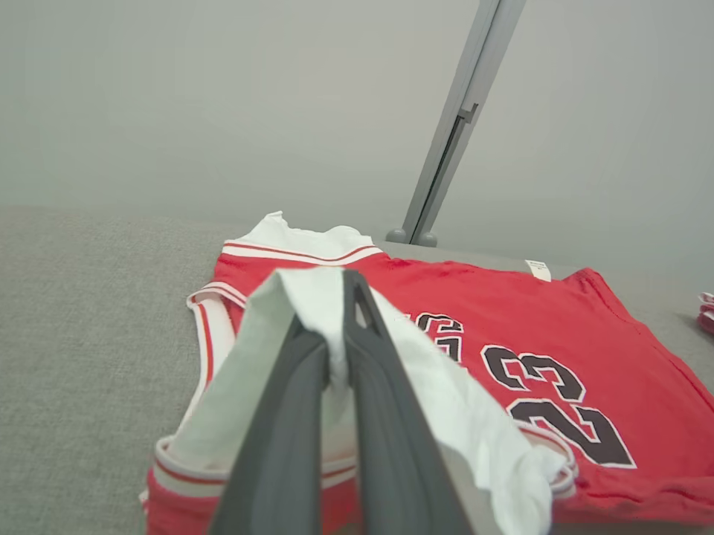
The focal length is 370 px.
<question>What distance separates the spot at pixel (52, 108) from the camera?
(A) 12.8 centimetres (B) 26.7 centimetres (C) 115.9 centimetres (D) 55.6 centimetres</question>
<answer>D</answer>
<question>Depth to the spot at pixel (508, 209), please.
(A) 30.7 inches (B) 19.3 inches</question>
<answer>A</answer>
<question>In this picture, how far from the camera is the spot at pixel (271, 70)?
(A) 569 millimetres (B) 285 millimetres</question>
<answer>A</answer>
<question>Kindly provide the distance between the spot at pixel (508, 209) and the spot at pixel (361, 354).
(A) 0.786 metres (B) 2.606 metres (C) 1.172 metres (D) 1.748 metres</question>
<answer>A</answer>
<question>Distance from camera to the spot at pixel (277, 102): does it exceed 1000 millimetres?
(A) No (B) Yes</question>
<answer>A</answer>
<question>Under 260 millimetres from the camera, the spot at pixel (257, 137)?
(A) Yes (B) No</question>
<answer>B</answer>
